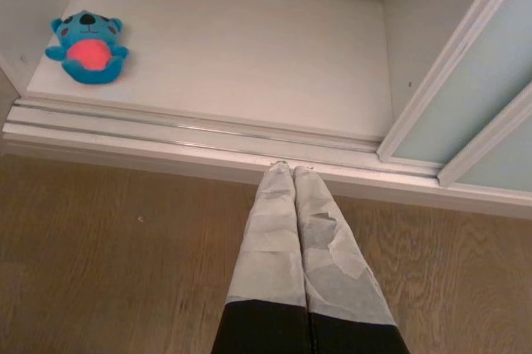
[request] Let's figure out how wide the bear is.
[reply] approximately 5.0 inches
